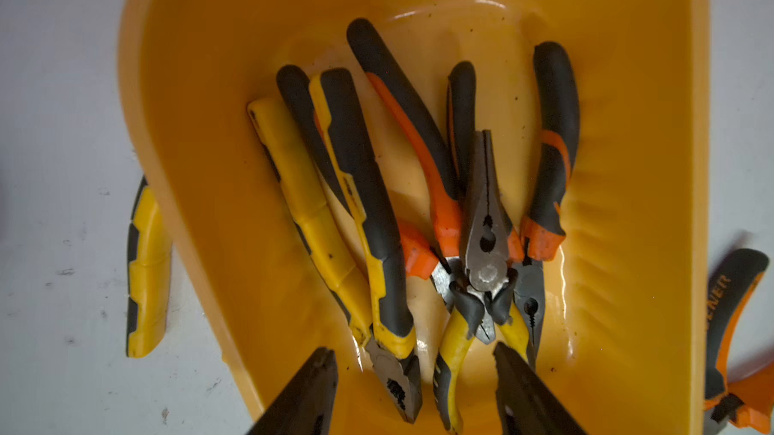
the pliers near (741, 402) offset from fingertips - 21 centimeters to the right; 10 centimeters down; 5 centimeters forward
